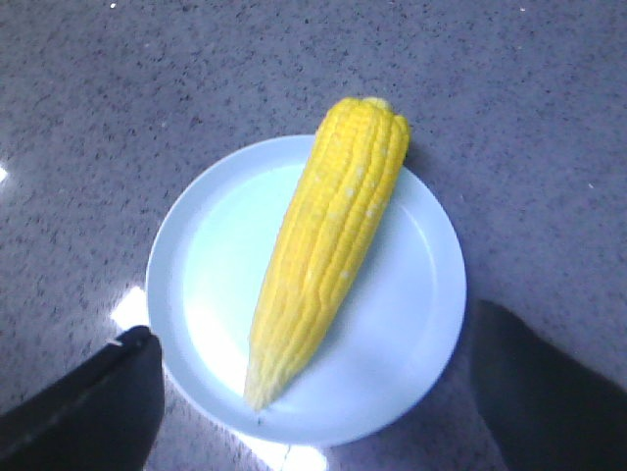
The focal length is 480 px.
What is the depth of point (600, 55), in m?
0.325
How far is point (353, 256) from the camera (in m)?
0.258
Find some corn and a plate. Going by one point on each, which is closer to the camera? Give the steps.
Corn: at (347, 182), depth ≈ 25.0 cm
Plate: at (386, 348), depth ≈ 28.2 cm
Comparison: 25.0 < 28.2
Answer: corn
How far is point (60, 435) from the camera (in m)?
0.074
